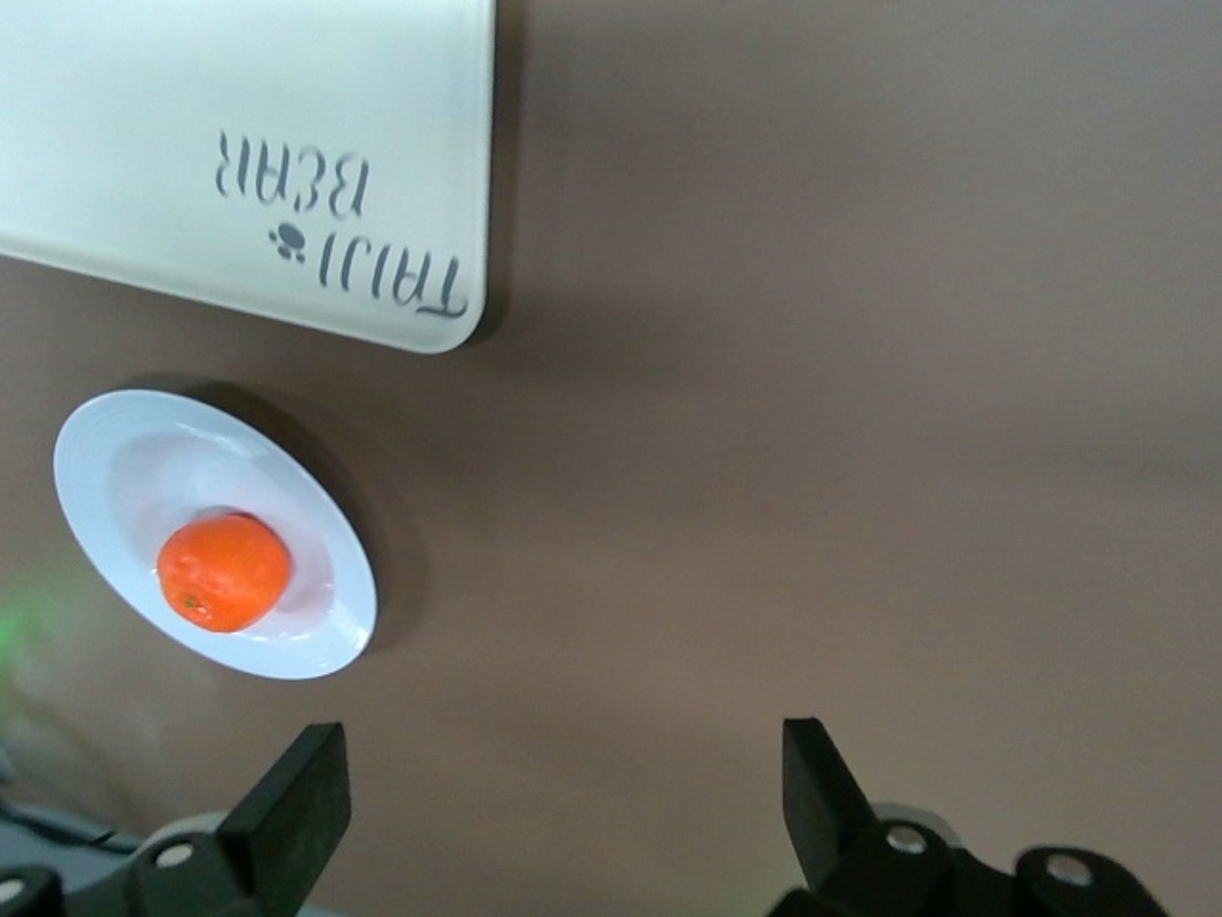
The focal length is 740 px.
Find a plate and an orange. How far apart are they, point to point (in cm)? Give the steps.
Plate: pixel (111, 444), depth ~ 43.4 cm
Orange: pixel (222, 570), depth ~ 43.4 cm
Difference across the image ~ 10.0 cm
Depth difference = 43.4 - 43.4 = 0.0 cm
Total distance = sqrt(difference across the image**2 + depth difference**2) = sqrt(10.0**2 + 0.0**2) = 10.0 cm
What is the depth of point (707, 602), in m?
0.42
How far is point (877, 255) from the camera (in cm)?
29.9
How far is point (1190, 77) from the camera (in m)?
0.24
